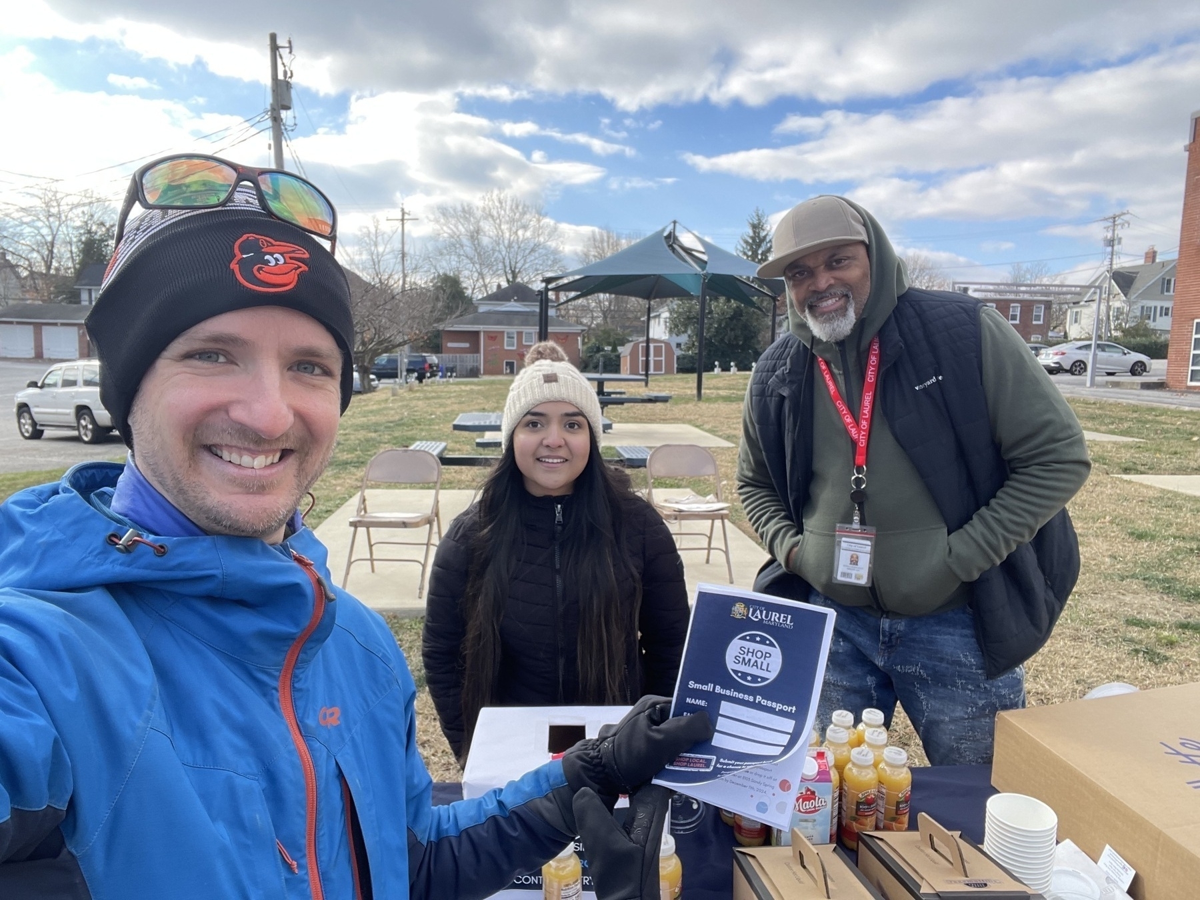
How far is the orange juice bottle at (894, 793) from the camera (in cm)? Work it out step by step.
Opposite edges: (896, 746), (892, 830)
Actual span ≈ 19.7 cm
Span in the image = √((896 - 892)² + (830 - 746)²) = 84 px
Focal length ≈ 690 px
Distance from the camera = focal length · actual span / span in the image = 690 · 19.7 / 84 = 161.8 cm
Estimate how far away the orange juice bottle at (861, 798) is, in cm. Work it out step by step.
Opposite edges: (863, 745), (856, 849)
Actual span ≈ 24.4 cm
Span in the image = √((863 - 856)² + (849 - 745)²) = 104 px
Distance from the camera = focal length · actual span / span in the image = 690 · 24.4 / 104 = 161.9 cm
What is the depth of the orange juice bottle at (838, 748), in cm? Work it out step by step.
Opposite edges: (831, 724), (841, 778)
Actual span ≈ 13.5 cm
Span in the image = √((841 - 831)² + (778 - 724)²) = 55 px
Distance from the camera = focal length · actual span / span in the image = 690 · 13.5 / 55 = 169.4 cm
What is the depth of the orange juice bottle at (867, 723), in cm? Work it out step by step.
Opposite edges: (863, 710), (863, 743)
Actual span ≈ 8.3 cm
Span in the image = 743 - 710 = 33 px
Distance from the camera = focal length · actual span / span in the image = 690 · 8.3 / 33 = 173.5 cm
